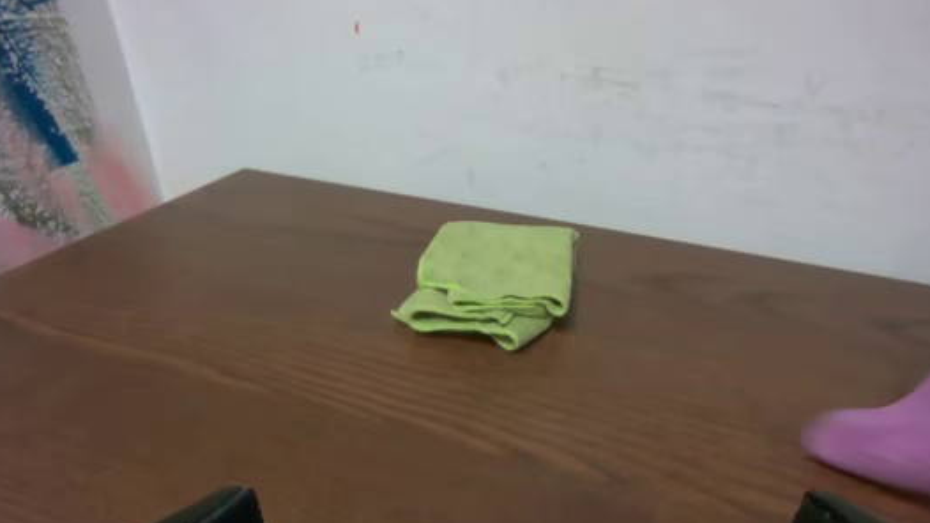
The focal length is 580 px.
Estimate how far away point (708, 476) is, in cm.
33.2
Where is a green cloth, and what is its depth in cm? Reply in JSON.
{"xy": [495, 267], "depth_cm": 45.1}
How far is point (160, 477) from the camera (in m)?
0.31
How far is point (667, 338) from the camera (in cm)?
45.0
